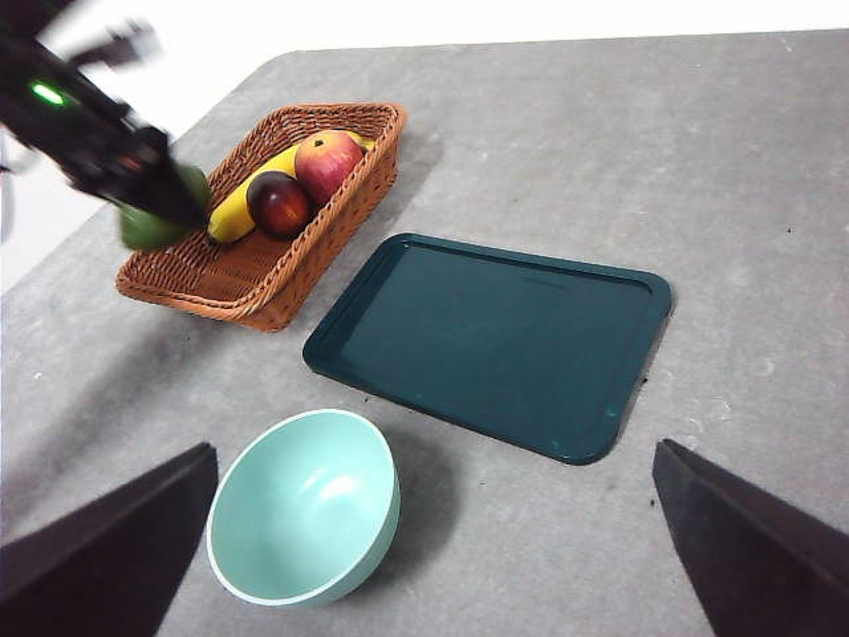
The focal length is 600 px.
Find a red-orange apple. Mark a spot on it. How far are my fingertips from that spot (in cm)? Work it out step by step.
Where the fingertips would meet: at (440, 460), depth ≈ 12.3 cm
Red-orange apple: at (328, 161), depth ≈ 56.2 cm
Ahead = object depth - fingertip depth = 56.2 - 12.3 = 43.9 cm
Right of the fingertips ≈ -10.1 cm
Down from the fingertips ≈ -17.6 cm
Straight-line distance = √(ahead² + right² + down²) = √(43.9² + (-10.1)² + (-17.6)²) = 48.4 cm
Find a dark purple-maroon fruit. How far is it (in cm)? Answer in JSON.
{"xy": [277, 202], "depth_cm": 56.5}
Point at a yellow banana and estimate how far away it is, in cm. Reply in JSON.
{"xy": [239, 202], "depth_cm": 59.2}
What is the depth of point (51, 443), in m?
0.530
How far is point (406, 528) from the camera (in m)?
0.384
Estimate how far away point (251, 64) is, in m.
1.002
